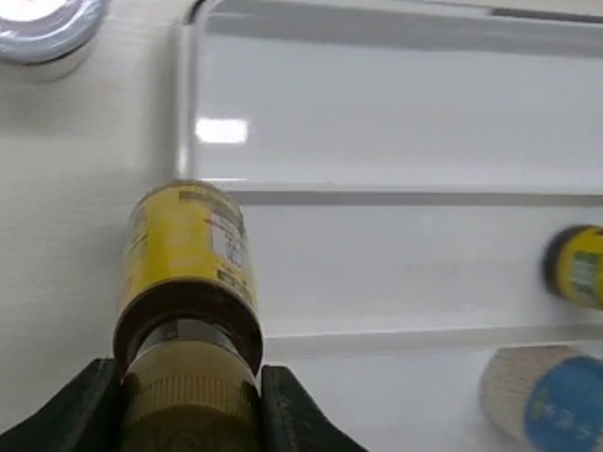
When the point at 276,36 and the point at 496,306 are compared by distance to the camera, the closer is the point at 276,36.
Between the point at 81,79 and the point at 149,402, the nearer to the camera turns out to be the point at 149,402.
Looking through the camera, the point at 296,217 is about 35.8 cm away.
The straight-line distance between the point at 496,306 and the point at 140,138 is 21.7 cm.
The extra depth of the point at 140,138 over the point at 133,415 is 21.0 cm.
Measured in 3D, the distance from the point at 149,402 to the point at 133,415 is 0.4 cm.
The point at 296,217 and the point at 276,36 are 8.7 cm apart.
